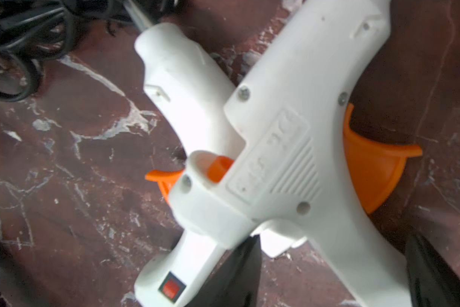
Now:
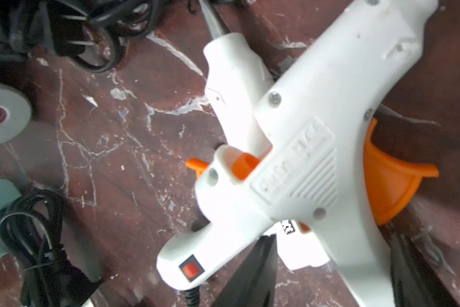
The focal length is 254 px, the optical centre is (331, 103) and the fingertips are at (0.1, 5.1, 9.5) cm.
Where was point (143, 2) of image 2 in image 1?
[55, 24]
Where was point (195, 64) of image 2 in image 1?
[115, 85]
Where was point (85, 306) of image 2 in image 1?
out of view
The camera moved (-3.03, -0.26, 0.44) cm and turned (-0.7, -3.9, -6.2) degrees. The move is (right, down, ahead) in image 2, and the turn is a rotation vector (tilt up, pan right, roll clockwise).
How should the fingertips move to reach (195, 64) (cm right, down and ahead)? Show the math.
Same point in image 1: (115, 85)
Lens distortion: small
With the camera's turn undone = (115, 85) rotated by (0.7, 3.9, 6.2) degrees = (146, 62)
Disparity in x = 146 − 195 = -49 px
Pixels from centre = 146 − 331 = -185 px
Depth = (focal length × move right − pixels from centre × move ahead) / disparity = (254 × (-3.03) − (-185) × 0.44) / (-49) = (-769.62 − (-81.4)) / (-49) = -688.22 / (-49) = 14.0 cm
Right of the camera ≈ -7.5 cm
Down from the camera ≈ -2.0 cm
Offset = (right, down, depth) − fingertips = (-7.5, -2.0, 14.0) − (0.1, 5.1, 9.5) = (-7.6, -7.1, 4.5) cm
Between the fingers? no
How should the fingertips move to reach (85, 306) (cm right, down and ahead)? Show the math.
Same point in image 1: out of view, so can't triangulate
Estimated depth ≈ 19.1 cm
Right of the camera ≈ -18.6 cm
Down from the camera ≈ 14.3 cm
Offset = (right, down, depth) − fingertips = (-18.6, 14.3, 19.1) − (0.1, 5.1, 9.5) = (-18.7, 9.2, 9.6) cm
Between the fingers? no
